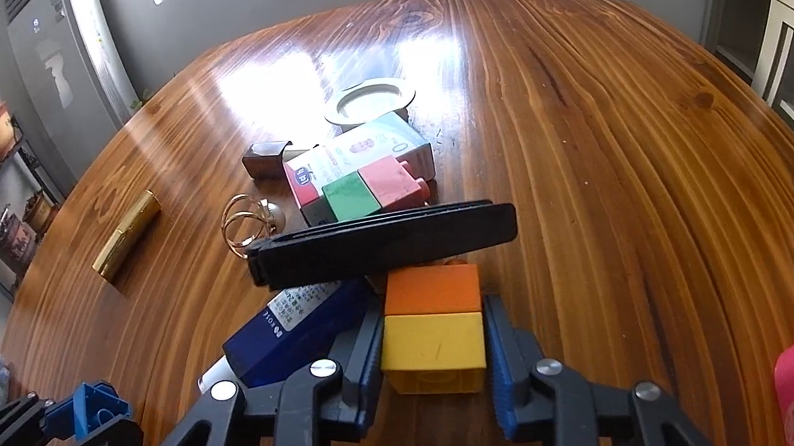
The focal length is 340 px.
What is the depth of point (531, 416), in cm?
6.7
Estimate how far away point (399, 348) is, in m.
0.098
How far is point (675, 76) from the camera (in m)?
0.269
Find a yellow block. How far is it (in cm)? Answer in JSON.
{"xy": [434, 352], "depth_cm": 9.7}
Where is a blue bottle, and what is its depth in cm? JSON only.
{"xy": [292, 329], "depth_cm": 11.7}
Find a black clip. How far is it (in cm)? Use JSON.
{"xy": [386, 242], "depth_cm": 11.5}
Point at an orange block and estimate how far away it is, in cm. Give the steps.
Location: (431, 291)
Endpoints: (385, 291), (480, 287)
Apparent span = √((480 − 385)² + (291 − 287)²) = 95 px
Physical span ≈ 3.2 cm
Distance = focal length × physical span ÷ apparent span = 340 × 3.2 ÷ 95 = 11.5 cm
